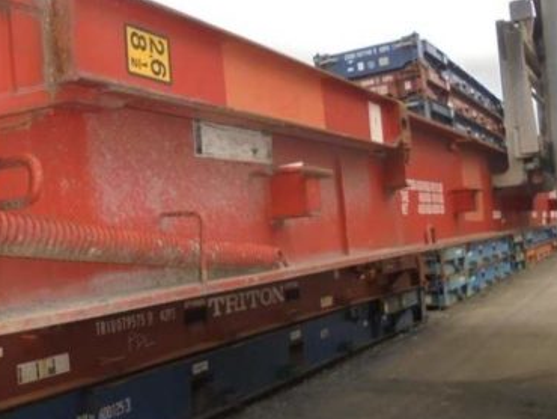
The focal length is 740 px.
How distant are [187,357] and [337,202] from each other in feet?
5.45

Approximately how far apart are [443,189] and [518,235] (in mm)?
7756

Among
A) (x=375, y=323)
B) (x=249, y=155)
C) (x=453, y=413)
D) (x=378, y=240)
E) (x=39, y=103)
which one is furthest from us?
(x=375, y=323)

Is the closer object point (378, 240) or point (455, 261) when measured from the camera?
point (378, 240)

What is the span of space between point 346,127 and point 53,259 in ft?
10.1

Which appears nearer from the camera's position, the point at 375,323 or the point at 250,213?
the point at 250,213

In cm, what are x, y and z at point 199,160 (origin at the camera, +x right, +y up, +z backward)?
(-45, 28, -421)

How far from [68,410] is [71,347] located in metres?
0.37

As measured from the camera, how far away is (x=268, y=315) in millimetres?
6547

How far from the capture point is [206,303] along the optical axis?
223 inches

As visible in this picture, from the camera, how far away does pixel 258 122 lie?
4.55 meters

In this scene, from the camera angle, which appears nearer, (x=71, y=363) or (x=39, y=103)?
(x=39, y=103)

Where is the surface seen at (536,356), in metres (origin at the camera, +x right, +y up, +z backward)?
(2.60, -1.48, -7.52)

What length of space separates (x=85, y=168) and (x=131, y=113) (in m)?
0.48

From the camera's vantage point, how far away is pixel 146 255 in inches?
135

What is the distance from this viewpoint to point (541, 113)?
22.7 feet

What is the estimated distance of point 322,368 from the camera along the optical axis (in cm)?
760

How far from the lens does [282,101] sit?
4.71m

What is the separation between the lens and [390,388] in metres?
6.63

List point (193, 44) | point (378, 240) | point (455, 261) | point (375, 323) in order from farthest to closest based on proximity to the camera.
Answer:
point (455, 261) > point (375, 323) > point (378, 240) > point (193, 44)

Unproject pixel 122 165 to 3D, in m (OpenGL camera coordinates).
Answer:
(-0.77, 0.22, -3.64)

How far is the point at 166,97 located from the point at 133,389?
217cm

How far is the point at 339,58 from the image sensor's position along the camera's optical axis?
43.4ft
